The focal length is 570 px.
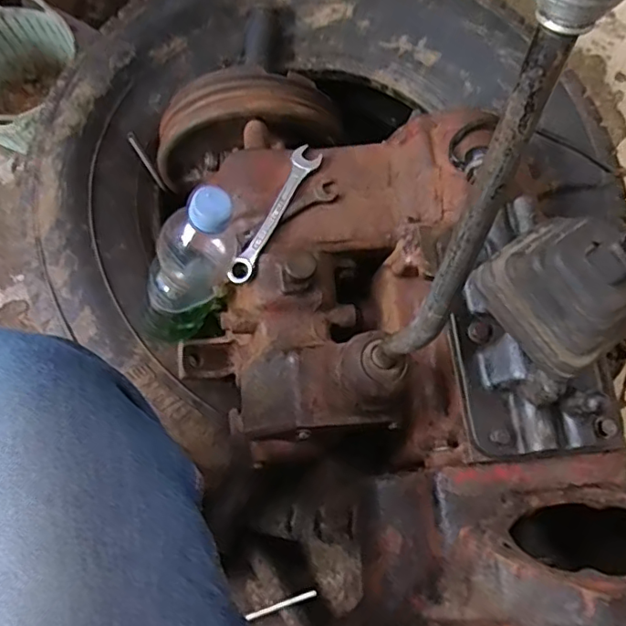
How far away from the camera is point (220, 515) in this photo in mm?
539

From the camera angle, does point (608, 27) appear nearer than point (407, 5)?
No

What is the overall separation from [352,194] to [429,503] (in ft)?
0.96

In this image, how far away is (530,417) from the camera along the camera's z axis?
44.4 cm

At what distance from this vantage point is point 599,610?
354mm

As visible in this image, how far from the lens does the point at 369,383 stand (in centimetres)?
43.7

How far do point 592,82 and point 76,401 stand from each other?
872mm

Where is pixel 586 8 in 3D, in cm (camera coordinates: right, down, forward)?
(8.4, -9.4, 17.6)

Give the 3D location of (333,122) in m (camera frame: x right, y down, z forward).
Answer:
(0.022, -0.205, 0.614)

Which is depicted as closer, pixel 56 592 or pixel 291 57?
pixel 56 592

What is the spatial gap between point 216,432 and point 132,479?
310mm

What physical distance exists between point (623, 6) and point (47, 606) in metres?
1.02

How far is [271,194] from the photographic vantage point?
542 millimetres

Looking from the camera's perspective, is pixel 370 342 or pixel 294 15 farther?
pixel 294 15

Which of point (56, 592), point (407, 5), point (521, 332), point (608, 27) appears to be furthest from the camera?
point (608, 27)

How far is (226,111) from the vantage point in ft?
1.90

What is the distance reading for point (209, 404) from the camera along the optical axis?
0.62 m

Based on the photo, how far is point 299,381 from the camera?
0.47 meters

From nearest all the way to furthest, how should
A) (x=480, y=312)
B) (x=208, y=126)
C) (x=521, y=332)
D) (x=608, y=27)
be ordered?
(x=521, y=332)
(x=480, y=312)
(x=208, y=126)
(x=608, y=27)

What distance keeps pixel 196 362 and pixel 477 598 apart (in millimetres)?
351

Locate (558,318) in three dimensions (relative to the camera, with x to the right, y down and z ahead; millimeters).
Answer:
(172, 4, 397)

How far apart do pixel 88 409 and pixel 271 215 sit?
0.29 m

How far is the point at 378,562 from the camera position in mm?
451
